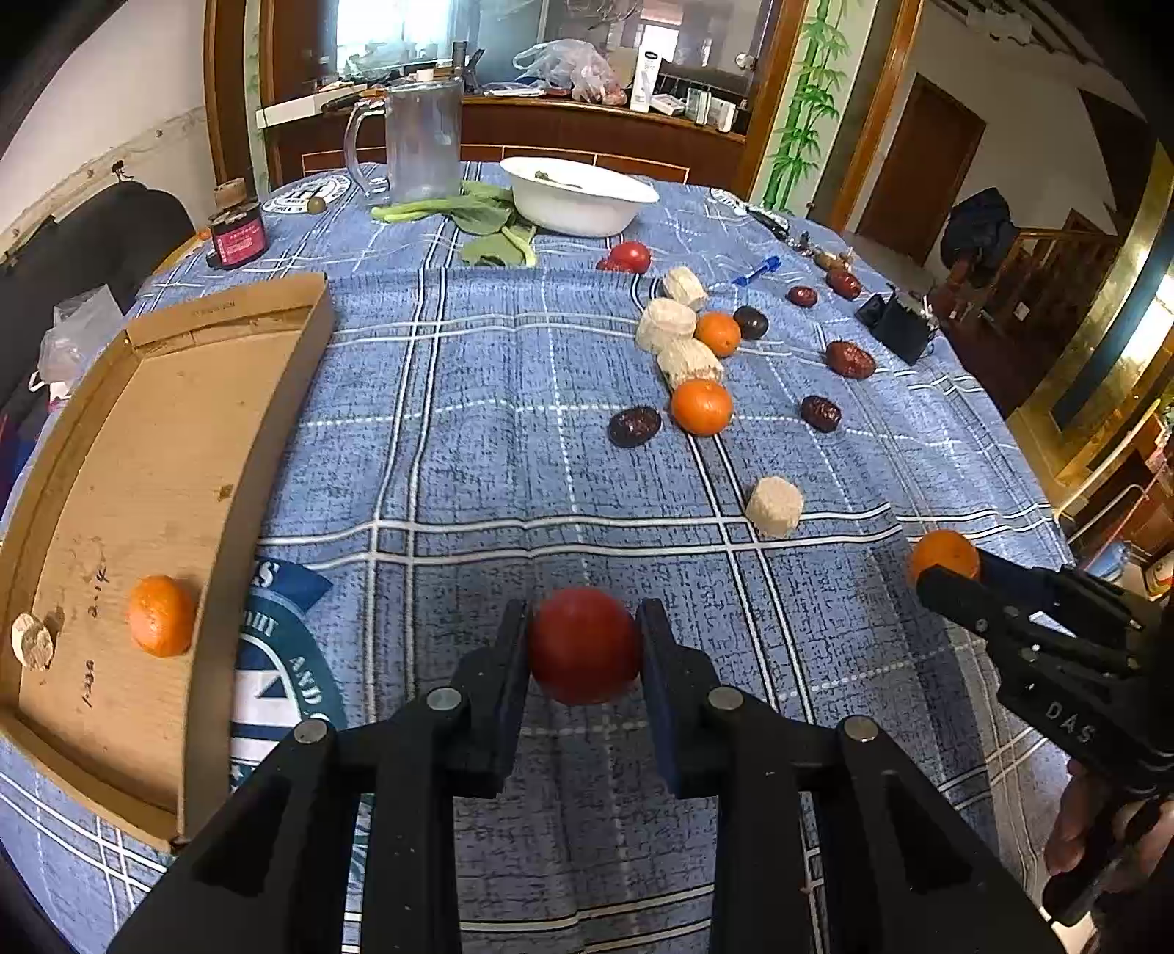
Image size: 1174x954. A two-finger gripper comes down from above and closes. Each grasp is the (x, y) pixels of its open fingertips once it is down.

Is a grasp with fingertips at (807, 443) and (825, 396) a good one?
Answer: Yes

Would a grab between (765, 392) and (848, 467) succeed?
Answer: No

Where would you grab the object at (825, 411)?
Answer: [[774, 385], [857, 454]]

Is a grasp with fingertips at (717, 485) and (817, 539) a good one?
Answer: Yes

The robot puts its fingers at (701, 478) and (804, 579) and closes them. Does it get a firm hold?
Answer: No

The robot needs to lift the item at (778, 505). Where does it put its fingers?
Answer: [[733, 480], [808, 544]]

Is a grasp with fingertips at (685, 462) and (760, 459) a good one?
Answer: No

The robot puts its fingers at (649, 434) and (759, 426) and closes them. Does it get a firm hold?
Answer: No

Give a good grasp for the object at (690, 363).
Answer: [[649, 392], [738, 397]]

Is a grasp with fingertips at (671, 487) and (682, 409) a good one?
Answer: No

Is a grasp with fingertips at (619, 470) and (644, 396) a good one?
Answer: Yes

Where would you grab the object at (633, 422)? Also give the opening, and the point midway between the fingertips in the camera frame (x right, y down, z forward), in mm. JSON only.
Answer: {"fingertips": [[619, 407], [652, 460]], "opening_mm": 37, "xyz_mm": [25, -31, 224]}

